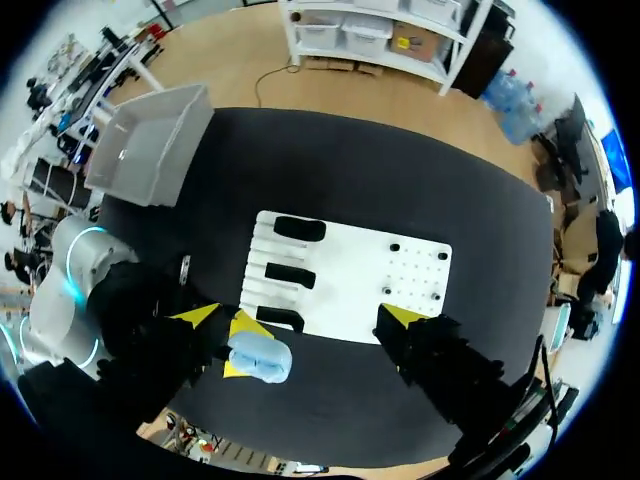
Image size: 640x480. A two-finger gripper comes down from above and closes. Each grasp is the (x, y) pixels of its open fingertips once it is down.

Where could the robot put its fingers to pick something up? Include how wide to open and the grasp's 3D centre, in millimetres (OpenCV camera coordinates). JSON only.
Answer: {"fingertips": [[289, 288], [295, 258]], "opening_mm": 41, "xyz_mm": [-20, 54, 276]}

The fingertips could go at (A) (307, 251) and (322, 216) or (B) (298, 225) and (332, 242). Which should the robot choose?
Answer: A

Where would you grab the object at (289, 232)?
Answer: [[297, 248], [304, 213]]

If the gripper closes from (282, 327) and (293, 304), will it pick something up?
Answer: Yes

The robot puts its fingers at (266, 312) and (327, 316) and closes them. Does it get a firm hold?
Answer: No

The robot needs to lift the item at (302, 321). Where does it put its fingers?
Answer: [[280, 328], [285, 301]]

